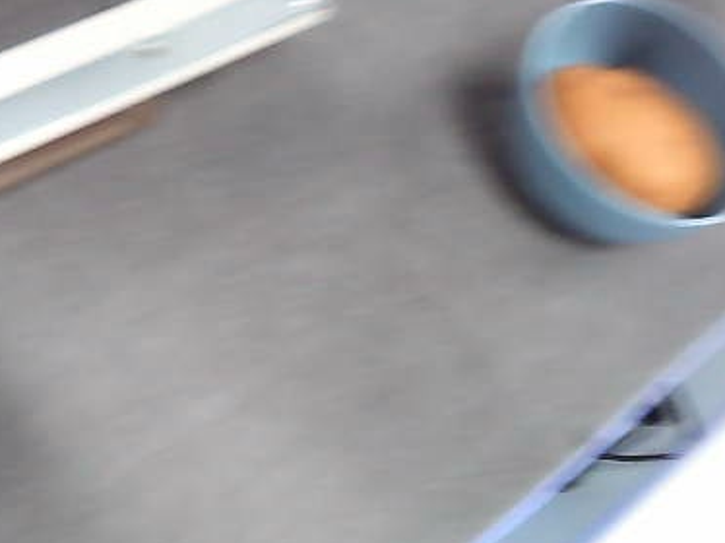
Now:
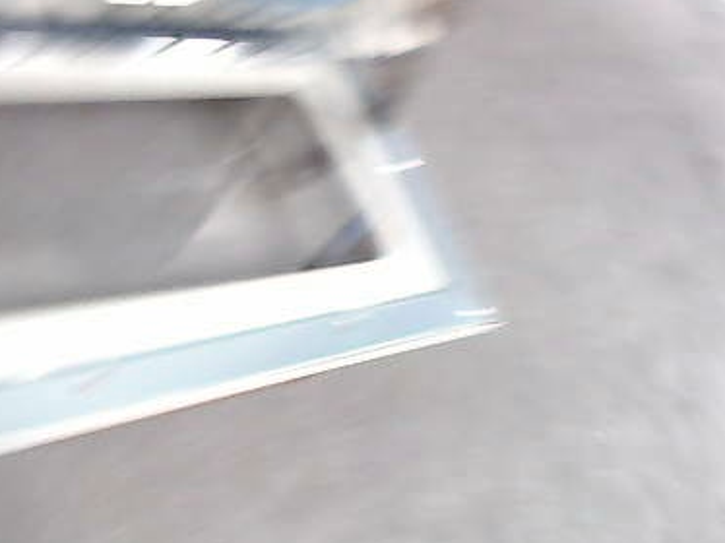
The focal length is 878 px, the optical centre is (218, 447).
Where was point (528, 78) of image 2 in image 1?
out of view
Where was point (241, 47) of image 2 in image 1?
out of view
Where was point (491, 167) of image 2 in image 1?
out of view
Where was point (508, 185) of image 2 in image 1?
out of view
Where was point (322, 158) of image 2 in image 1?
out of view
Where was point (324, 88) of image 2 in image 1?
out of view
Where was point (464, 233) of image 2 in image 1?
out of view
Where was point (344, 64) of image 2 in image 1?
out of view
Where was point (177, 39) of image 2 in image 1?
out of view
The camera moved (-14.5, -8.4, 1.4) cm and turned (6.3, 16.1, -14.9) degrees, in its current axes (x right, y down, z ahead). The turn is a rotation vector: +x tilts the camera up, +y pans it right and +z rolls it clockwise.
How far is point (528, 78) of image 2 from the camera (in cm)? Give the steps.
Match in image 1: out of view, so can't triangulate
Depth by eye: about 55.4 cm
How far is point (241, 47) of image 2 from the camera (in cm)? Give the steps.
Match in image 1: out of view, so can't triangulate
Depth by eye: about 39.5 cm
